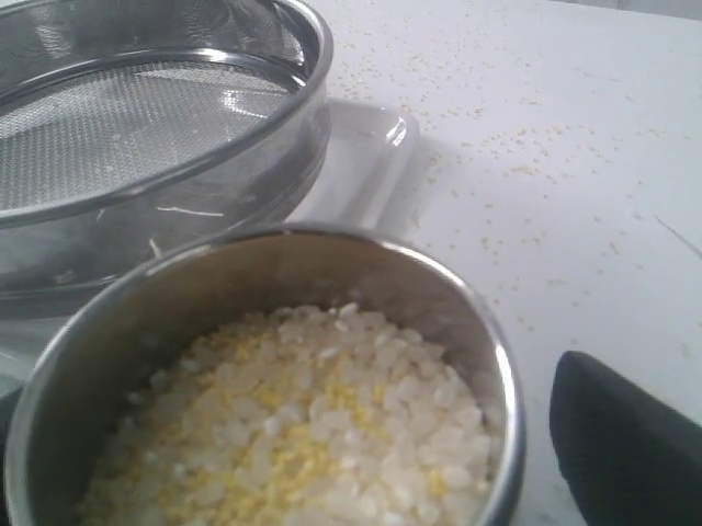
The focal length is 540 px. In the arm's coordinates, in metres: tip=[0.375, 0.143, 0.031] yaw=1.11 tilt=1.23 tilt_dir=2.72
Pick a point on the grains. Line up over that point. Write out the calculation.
Grains: at (317, 416)
Where the gripper would land: (347, 383)
Gap right in the picture ≈ -0.002 m
Gap up in the picture ≈ -0.022 m
Picture right, in the arm's axes = (cos(yaw), sin(yaw)) = (cos(1.11), sin(1.11)) = (0.445, 0.896)
Picture up, in the arm's axes = (-sin(yaw), cos(yaw)) = (-0.896, 0.445)
Move = gap right × picture right + gap up × picture up = -0.002 × (0.445, 0.896) + (-0.022) × (-0.896, 0.445) = (0.019, -0.012) m
Target = tip + move = (0.375, 0.143) + (0.019, -0.012) = (0.394, 0.131) m
Length of the move = √(0.019² + (-0.012)²) = 0.022 m
Lined up before the move (within 0.02 m)? 0.022 ≥ 0.02, so no
